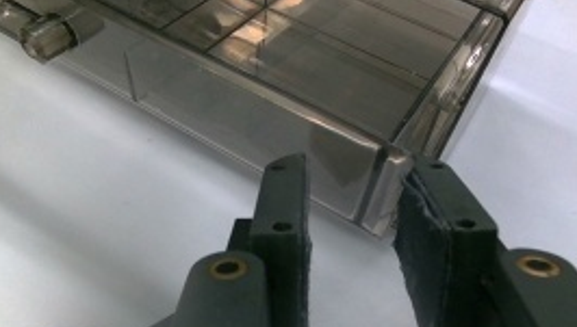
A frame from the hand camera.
Q1. Quick sanity check: point (231, 265) more than 0.1 m out from the camera?
A1. No.

Q2. Which is closer to the camera if you compare point (178, 206) and point (237, 315)?
A2. Point (237, 315).

Q3. Camera-to-point (332, 174) range?
A3. Approximately 0.092 m.

Q4. In the actual world, point (231, 265) is how far from point (33, 234)?
A4. Approximately 0.143 m.

Q5. Kindly provide the distance between point (237, 315) and point (332, 174).
A5. Approximately 0.041 m.

